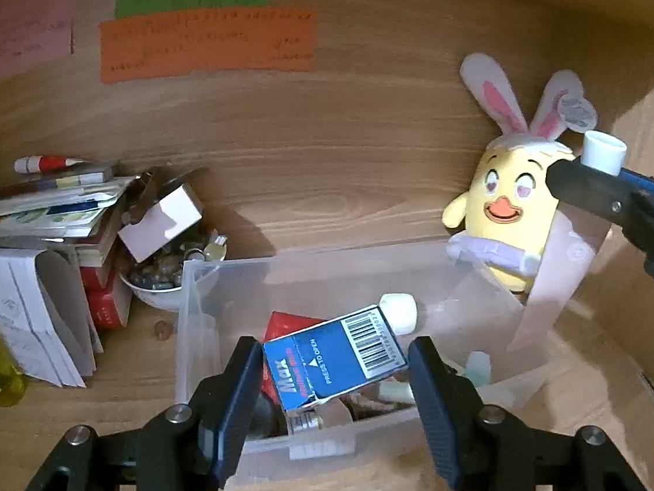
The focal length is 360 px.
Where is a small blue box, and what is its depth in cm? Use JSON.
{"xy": [338, 356], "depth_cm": 12.3}
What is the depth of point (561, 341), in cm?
33.4
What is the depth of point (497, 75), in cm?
33.9
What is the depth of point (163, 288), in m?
0.279
